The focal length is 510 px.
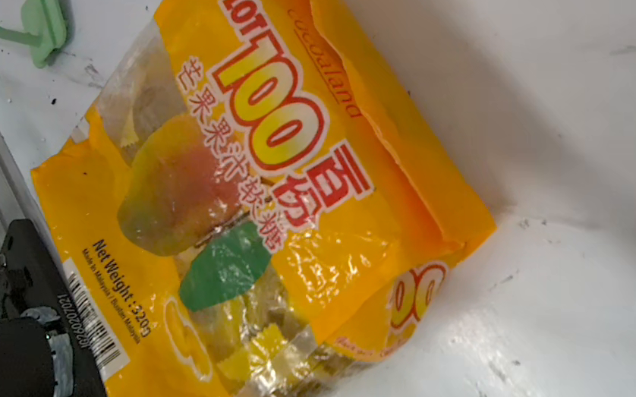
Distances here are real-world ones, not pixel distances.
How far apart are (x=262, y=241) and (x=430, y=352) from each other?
0.076 meters

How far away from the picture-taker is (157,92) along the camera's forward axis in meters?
0.190

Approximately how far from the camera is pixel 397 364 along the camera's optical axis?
19.8 cm

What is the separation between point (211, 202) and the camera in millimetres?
173

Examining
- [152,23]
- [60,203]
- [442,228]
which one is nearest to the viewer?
[442,228]

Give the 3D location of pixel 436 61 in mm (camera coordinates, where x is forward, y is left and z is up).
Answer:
(183, -45, 49)

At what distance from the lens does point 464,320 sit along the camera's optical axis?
17.9 centimetres

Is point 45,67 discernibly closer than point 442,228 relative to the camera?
No

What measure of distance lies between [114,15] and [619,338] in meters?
0.317

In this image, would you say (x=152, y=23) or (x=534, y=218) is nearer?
(x=534, y=218)

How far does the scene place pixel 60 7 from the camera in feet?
1.221

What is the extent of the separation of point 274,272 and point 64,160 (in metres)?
0.124

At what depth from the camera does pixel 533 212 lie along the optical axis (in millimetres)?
161

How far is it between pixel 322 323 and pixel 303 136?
5.1 cm

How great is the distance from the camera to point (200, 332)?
0.615 ft

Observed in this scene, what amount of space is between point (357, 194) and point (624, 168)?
8.2cm

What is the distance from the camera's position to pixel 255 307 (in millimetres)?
166

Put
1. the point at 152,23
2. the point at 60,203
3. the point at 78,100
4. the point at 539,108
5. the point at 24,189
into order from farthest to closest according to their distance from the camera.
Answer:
the point at 24,189, the point at 78,100, the point at 60,203, the point at 152,23, the point at 539,108

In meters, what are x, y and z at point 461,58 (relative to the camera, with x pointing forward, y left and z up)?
(0.176, -0.052, 0.048)

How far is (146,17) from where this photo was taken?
1.002 feet

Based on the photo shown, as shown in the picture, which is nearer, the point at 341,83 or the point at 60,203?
the point at 341,83

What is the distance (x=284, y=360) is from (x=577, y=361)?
0.091 m

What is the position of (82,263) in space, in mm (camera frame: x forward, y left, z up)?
(223, 91, -23)
